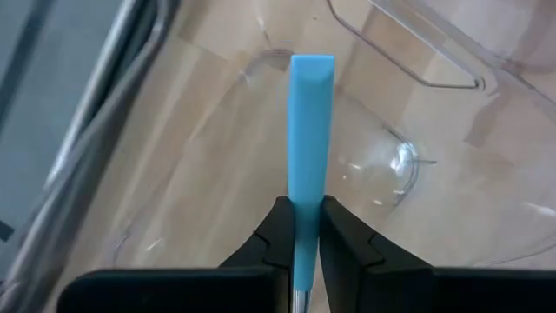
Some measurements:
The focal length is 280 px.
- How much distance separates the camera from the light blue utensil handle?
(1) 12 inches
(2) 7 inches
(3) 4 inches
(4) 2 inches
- (3)
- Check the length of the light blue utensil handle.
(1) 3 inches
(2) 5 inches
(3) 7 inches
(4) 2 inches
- (1)
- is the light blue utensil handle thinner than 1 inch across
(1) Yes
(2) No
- (1)
